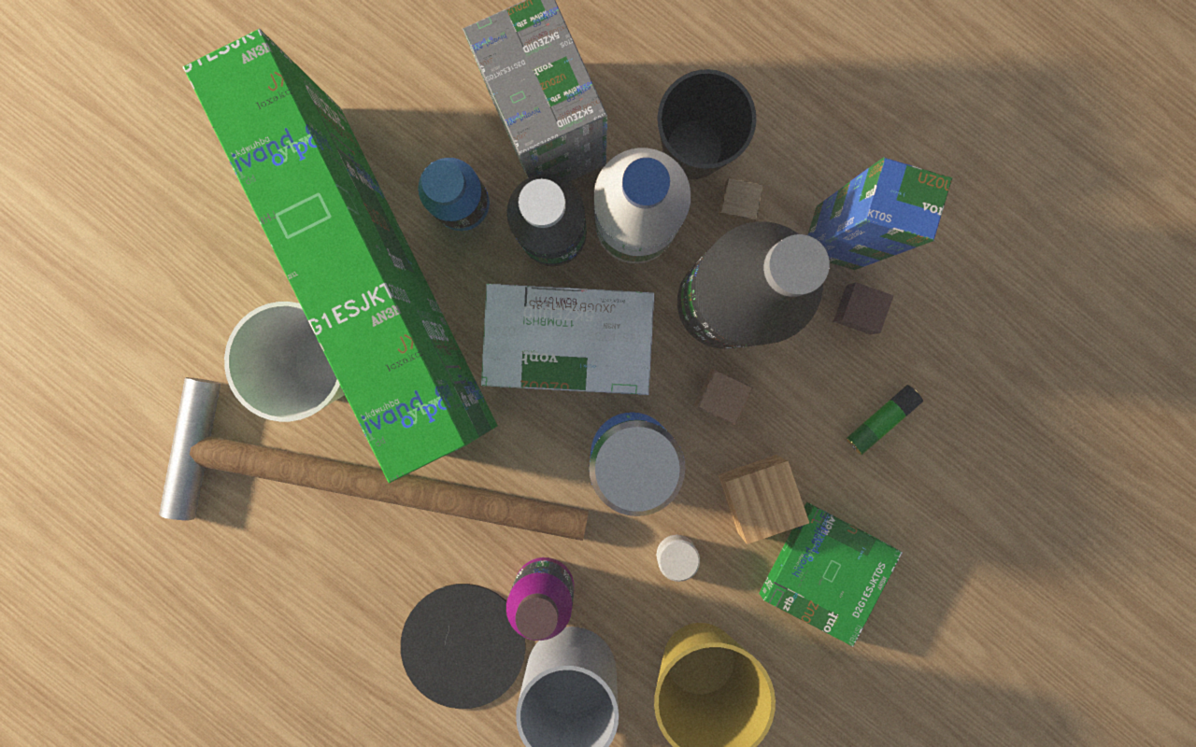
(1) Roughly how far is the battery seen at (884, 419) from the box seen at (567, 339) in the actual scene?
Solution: around 26.1 centimetres
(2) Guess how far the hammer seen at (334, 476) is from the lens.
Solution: around 77.2 centimetres
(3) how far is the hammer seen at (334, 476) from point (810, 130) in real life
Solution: around 46.8 centimetres
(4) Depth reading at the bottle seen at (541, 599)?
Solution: around 69.9 centimetres
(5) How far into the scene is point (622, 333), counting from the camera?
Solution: around 72.4 centimetres
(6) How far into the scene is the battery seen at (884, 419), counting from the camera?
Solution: around 77.8 centimetres
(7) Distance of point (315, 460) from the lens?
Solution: around 77.7 centimetres
